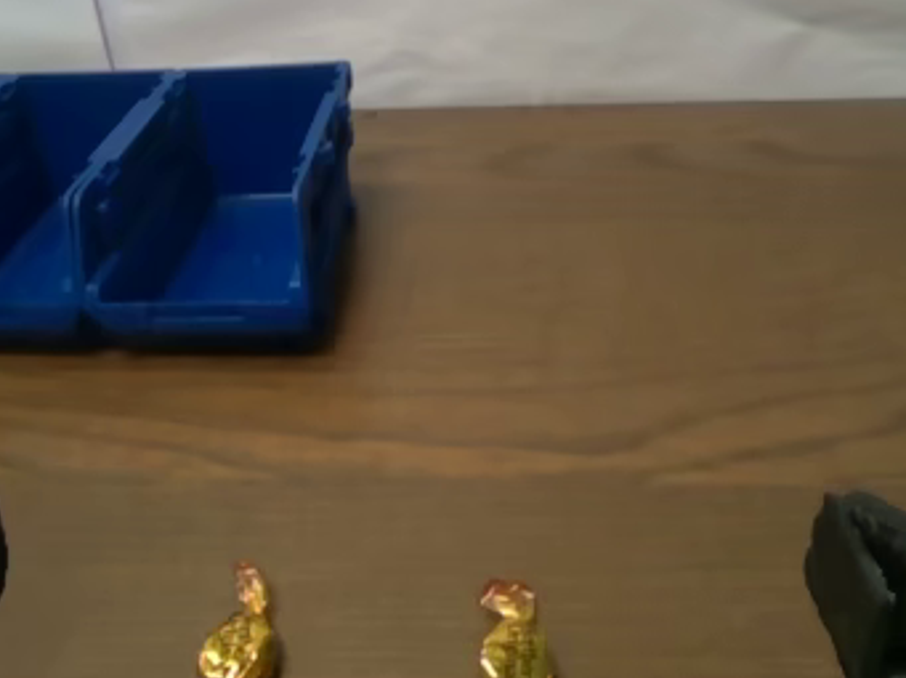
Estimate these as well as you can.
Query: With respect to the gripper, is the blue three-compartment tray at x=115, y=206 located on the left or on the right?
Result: My answer: left.
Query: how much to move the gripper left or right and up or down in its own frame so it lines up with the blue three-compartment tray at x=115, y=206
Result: Move the gripper 13.8 centimeters to the left and 10.1 centimeters down.
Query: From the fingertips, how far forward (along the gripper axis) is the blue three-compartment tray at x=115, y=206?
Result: The blue three-compartment tray at x=115, y=206 is 26.9 centimeters ahead.
